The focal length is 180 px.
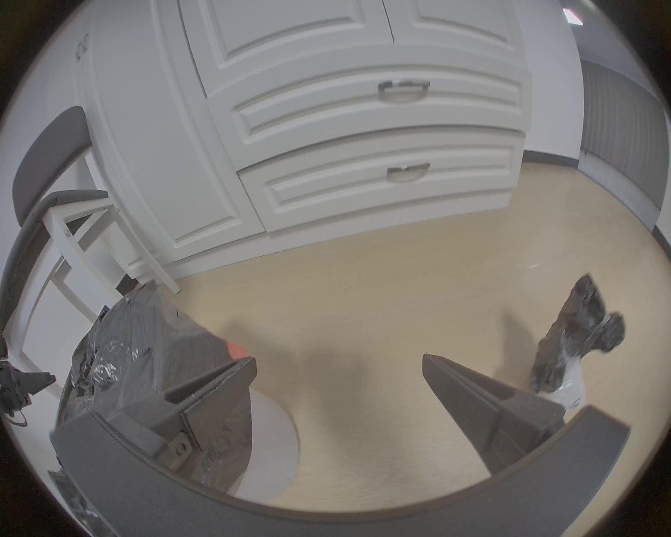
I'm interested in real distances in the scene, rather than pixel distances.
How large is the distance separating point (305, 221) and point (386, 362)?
0.39 metres

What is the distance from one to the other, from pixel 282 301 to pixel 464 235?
503mm

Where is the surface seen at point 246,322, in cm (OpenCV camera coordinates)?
(-20.6, 12.2, 38.4)

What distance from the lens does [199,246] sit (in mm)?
500

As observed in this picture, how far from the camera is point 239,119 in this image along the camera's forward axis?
0.28m

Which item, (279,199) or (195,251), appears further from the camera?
(195,251)

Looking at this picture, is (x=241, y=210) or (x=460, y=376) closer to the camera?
(x=460, y=376)

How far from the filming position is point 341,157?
36.6 cm

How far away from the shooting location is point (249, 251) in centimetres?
54.4

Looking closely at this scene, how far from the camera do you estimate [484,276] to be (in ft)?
1.06

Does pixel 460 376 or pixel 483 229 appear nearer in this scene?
pixel 460 376

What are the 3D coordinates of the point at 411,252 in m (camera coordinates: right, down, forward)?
(0.189, -0.042, 0.425)

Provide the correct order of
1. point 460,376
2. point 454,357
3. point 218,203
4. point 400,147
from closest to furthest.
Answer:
point 460,376
point 454,357
point 400,147
point 218,203

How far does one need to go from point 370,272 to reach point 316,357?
0.22m

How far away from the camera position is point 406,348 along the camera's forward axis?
0.894ft

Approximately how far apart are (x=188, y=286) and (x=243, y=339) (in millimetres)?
400

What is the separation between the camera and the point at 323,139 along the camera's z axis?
32.8cm

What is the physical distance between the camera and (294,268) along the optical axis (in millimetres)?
481

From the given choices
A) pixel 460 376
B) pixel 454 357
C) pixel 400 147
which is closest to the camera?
pixel 460 376

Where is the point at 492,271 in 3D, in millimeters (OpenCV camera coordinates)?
(352, 3, 327)

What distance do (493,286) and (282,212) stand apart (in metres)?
0.53

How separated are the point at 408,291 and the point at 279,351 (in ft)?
0.92

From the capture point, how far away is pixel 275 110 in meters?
0.28
